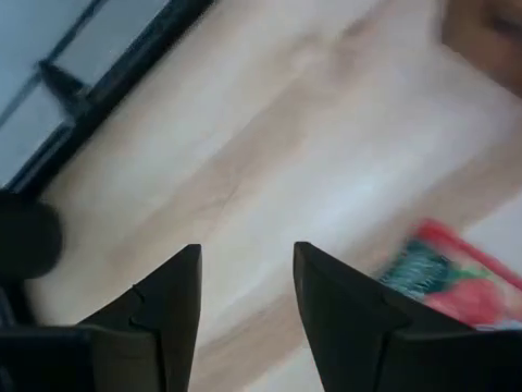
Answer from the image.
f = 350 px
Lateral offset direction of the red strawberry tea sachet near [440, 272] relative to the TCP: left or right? Right
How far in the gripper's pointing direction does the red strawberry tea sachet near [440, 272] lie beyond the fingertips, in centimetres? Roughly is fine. 6 centimetres
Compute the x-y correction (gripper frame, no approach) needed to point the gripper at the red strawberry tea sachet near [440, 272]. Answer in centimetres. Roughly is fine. Right 10 centimetres and down 4 centimetres
